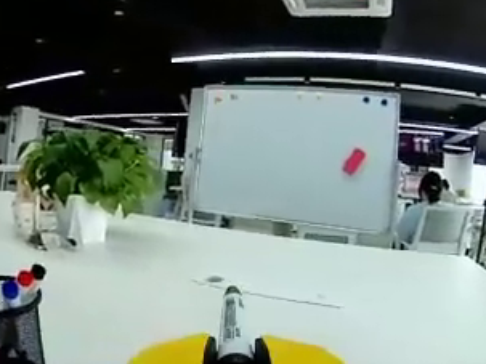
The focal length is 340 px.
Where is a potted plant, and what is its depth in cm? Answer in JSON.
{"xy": [95, 173], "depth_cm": 75.9}
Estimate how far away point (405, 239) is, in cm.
221.4
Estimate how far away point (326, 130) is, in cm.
137.2
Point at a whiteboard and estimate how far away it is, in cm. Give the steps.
Pixel: (278, 145)
Endpoints: (291, 219), (306, 87)
Size in the image = √((306 − 291)² + (219 − 87)²) = 133 px
Physical size ≈ 58.2 cm
Distance = focal length × physical size / size in the image = 340 × 58.2 / 133 = 148.8 cm
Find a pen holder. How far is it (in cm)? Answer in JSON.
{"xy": [2, 345], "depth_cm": 20.8}
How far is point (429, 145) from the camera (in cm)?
289.8
